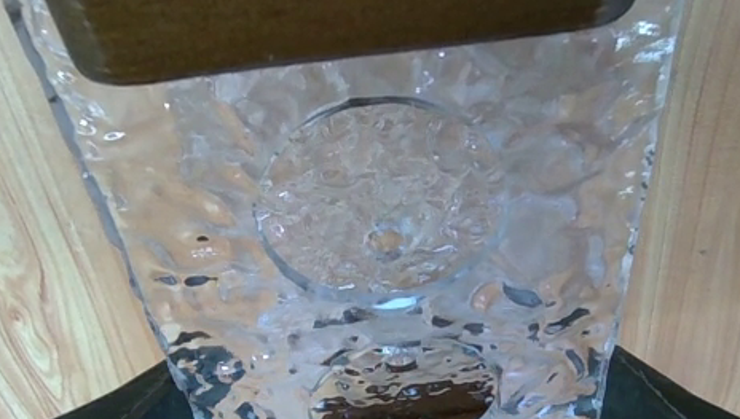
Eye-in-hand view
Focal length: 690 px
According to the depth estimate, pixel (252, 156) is 8.5 cm from the camera.
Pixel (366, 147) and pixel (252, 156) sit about 1.4 cm from each other.
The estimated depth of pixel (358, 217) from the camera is 9.2 cm.
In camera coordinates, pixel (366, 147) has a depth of 8.6 cm.
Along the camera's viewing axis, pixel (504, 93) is 8.2 cm out.
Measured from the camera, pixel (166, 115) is 8.1 cm away.
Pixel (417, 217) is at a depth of 9.3 cm.
